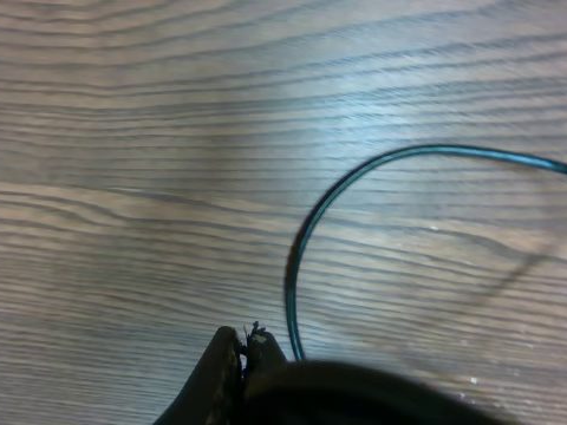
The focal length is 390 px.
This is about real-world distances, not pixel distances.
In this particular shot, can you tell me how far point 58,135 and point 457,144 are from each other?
7.83 inches

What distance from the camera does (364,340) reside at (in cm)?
20.8

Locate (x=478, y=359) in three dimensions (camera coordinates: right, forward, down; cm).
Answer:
(10.4, 21.3, 7.8)

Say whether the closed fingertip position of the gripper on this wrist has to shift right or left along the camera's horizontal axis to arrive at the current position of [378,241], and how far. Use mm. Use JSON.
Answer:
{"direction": "right", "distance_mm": 57}

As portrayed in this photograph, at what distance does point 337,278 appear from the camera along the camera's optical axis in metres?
0.202

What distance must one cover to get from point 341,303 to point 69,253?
0.477 ft

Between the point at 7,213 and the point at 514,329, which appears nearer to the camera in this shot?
the point at 7,213

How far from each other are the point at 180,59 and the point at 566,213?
0.679 feet

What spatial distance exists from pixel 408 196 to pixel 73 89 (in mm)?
175

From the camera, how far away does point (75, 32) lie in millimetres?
178

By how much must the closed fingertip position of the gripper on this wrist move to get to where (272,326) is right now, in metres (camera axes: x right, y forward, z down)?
(0.003, 0.109, 0.026)

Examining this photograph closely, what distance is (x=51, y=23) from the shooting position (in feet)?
0.579

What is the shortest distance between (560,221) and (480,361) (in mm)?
83

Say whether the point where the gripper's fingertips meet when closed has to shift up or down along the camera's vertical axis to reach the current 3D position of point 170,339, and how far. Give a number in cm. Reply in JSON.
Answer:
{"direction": "down", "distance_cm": 3.4}

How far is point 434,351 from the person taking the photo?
0.211 metres

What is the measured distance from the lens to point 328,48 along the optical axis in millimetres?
186

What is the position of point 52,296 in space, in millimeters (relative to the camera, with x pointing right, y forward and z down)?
(-124, 195, 45)

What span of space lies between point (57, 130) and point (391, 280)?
187 mm

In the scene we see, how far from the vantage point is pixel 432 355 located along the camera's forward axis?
8.32 inches

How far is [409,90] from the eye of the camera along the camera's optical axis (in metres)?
0.191

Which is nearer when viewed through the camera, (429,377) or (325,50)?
(325,50)

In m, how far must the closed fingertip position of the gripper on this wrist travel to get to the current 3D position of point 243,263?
0.104

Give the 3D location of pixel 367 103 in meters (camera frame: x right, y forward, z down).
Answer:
(0.041, 0.191, -0.053)

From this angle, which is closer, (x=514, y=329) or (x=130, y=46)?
(x=130, y=46)

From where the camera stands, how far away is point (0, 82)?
7.03 inches
